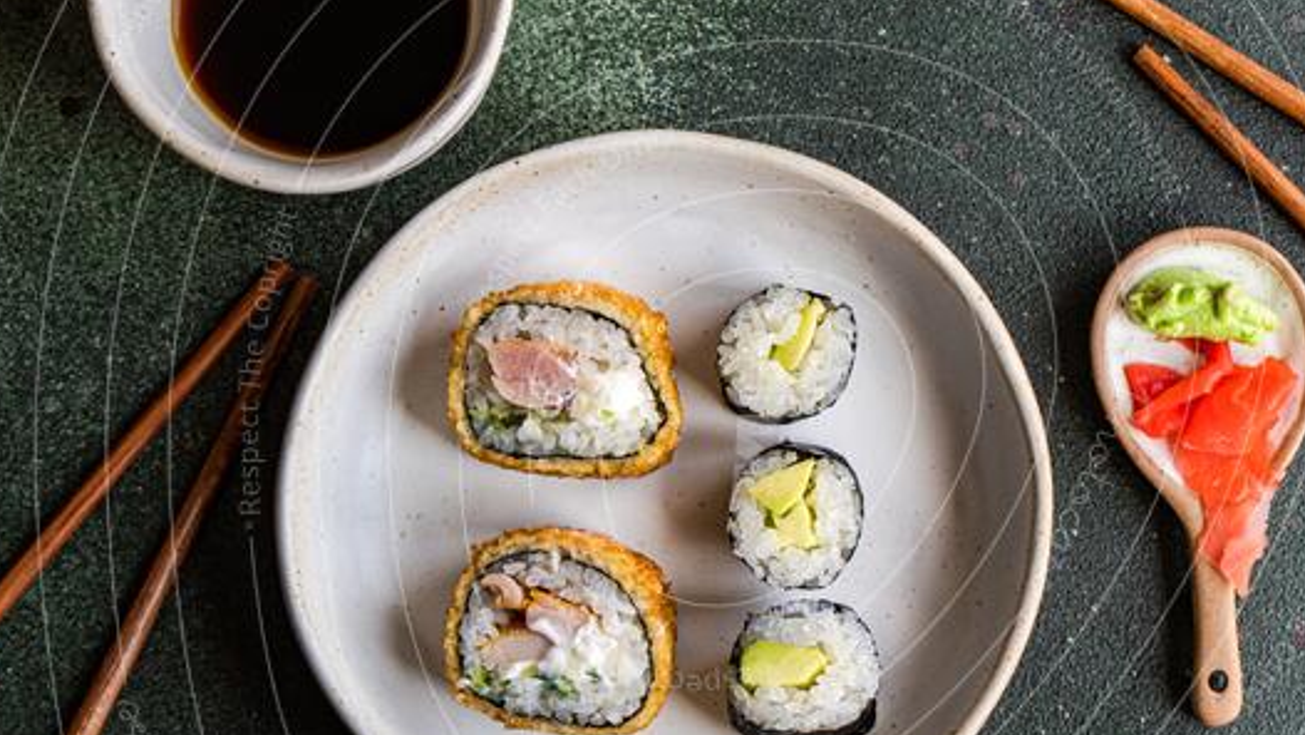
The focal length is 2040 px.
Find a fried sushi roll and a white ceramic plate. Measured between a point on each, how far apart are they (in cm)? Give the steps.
Fried sushi roll: at (564, 381), depth ≈ 44.1 cm
White ceramic plate: at (884, 423), depth ≈ 46.9 cm
Gap in the image plane ≈ 7.1 cm
Depth gap = 46.9 - 44.1 = 2.8 cm
Total distance = sqrt(gap in the image plane^2 + depth gap^2) = sqrt(7.1^2 + 2.8^2) = 7.6 cm
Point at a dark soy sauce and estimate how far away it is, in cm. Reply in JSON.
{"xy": [321, 8], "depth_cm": 44.4}
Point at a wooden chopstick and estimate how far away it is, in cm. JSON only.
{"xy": [90, 716], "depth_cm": 46.4}
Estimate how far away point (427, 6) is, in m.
0.44
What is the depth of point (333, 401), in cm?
45.2
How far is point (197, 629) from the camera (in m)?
0.47
